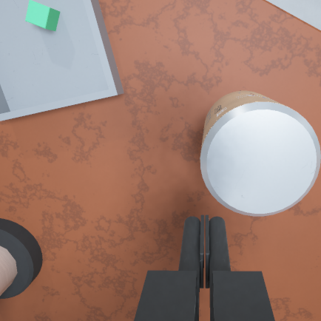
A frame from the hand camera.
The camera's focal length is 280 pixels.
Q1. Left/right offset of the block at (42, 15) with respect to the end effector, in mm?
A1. left: 137 mm

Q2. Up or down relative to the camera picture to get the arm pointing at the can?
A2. up

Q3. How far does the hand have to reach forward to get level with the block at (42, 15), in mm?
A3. 119 mm

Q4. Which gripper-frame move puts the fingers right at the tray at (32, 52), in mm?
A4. left: 159 mm, up: 98 mm and forward: 136 mm

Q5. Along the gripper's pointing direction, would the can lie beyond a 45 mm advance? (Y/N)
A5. N

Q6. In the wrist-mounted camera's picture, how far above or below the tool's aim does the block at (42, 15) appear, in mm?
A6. up: 126 mm

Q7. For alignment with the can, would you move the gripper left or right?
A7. right

